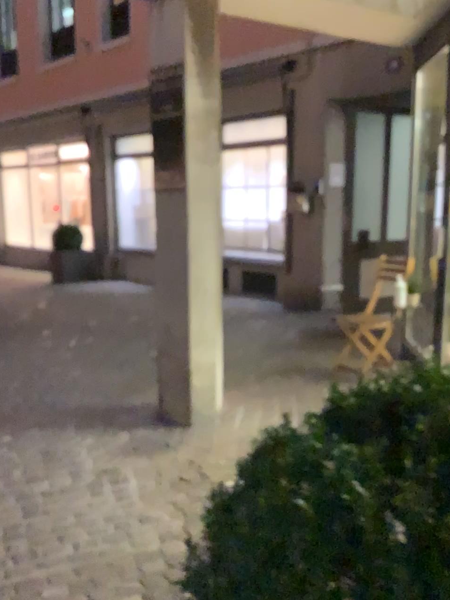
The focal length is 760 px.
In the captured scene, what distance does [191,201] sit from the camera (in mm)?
4240

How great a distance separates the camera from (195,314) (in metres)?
4.30

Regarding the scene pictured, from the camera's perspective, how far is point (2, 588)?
8.37ft

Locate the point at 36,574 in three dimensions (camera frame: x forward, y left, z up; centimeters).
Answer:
(263, 66, -97)

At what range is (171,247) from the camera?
4334 millimetres

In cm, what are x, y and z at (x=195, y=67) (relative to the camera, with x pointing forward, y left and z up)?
(415, 16, 124)

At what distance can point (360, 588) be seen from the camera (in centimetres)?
93

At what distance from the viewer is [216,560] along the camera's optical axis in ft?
3.94

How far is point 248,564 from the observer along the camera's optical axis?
1105mm

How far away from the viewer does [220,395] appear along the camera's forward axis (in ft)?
15.3

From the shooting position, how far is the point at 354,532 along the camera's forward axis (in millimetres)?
1001

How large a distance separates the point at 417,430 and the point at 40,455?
3.10 meters

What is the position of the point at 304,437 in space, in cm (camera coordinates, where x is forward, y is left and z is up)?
(120, -13, -22)
